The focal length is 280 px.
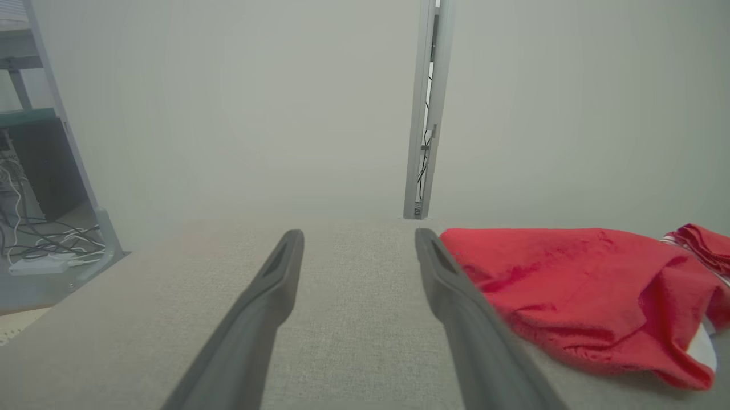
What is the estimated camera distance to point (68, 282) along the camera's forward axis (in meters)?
0.975

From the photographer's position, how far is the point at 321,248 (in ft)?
1.312

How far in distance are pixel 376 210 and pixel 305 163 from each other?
235 millimetres

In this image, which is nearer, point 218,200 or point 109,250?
point 218,200

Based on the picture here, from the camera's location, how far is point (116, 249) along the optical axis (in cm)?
94.6

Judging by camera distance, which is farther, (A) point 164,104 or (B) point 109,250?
(B) point 109,250

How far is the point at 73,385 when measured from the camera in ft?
0.709

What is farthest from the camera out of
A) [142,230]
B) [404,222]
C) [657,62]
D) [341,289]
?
[142,230]

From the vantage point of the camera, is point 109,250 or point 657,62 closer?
point 657,62

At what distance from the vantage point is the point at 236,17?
0.623m

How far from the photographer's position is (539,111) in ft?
2.194

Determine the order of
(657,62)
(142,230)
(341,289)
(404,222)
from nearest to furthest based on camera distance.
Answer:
(341,289), (404,222), (657,62), (142,230)

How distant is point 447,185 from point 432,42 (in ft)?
1.151

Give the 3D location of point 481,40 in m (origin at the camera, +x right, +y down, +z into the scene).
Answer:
(0.266, -0.403, 0.619)

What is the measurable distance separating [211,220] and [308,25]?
0.481 m

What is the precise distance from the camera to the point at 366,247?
403 millimetres

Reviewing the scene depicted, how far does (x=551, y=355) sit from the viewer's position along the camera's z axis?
0.770ft

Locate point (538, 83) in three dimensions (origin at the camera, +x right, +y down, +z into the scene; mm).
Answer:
(411, -317, 644)

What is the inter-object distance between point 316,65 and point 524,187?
24.40 inches

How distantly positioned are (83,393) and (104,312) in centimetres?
10.5

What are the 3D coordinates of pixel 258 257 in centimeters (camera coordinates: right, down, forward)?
(-14.2, 5.3, 37.8)

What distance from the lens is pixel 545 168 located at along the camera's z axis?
0.724 m

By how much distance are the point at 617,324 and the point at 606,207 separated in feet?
2.342
